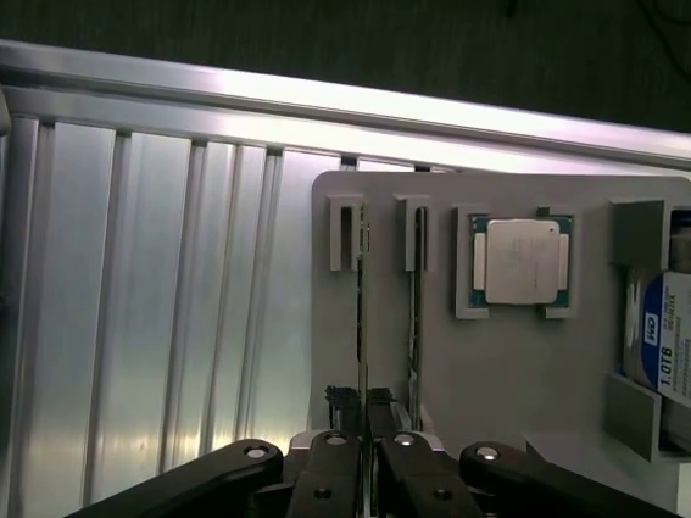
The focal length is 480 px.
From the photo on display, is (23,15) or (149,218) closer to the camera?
(149,218)

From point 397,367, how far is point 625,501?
172mm

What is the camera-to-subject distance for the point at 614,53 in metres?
1.113

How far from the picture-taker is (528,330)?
0.846ft

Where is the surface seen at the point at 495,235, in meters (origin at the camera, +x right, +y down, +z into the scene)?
(0.075, -0.012, 0.240)

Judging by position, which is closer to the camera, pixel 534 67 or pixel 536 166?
pixel 536 166

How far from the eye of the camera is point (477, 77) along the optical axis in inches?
43.04

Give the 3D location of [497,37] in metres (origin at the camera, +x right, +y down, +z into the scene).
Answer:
(0.349, -0.508, 1.092)

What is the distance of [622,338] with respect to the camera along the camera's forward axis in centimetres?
26.1

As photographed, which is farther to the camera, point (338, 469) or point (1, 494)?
point (1, 494)

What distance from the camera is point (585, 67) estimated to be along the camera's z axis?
1.109 meters

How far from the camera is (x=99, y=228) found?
0.251 m

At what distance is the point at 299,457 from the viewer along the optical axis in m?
0.108

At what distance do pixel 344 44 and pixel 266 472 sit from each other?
1.103 m

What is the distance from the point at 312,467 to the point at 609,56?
1299 mm

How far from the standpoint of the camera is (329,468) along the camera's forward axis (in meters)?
0.095

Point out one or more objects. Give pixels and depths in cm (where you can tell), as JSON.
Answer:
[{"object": "desk", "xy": [317, 105], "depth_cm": 25.2}, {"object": "processor", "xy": [522, 261], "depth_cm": 24.1}, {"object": "floor", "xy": [255, 7], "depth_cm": 105.0}, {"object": "ram", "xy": [362, 300]}]

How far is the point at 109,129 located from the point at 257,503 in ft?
0.717
